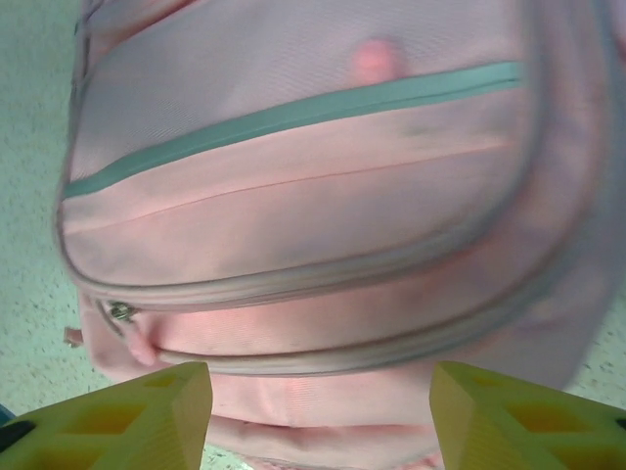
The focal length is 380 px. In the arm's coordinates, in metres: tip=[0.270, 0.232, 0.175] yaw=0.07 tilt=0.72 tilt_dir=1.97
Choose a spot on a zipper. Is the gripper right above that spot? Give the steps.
Zipper: pixel (294, 284)
Spot straight below the gripper: (354, 362)
Error right in the picture ≈ -0.017 m
Error up in the picture ≈ 0.026 m
Picture right, in the arm's axes = (cos(yaw), sin(yaw)) = (cos(0.07), sin(0.07)) = (0.998, 0.070)
Picture up, in the arm's axes = (-sin(yaw), cos(yaw)) = (-0.070, 0.998)
Move = error right × picture right + error up × picture up = -0.017 × (0.998, 0.070) + 0.026 × (-0.070, 0.998) = (-0.019, 0.025) m
New position = tip + move = (0.270, 0.232) + (-0.019, 0.025) = (0.251, 0.257) m
Length of the move = √((-0.019)² + 0.025²) = 0.031 m
Lined up (within 0.02 m)? 0.031 ≥ 0.02, so no
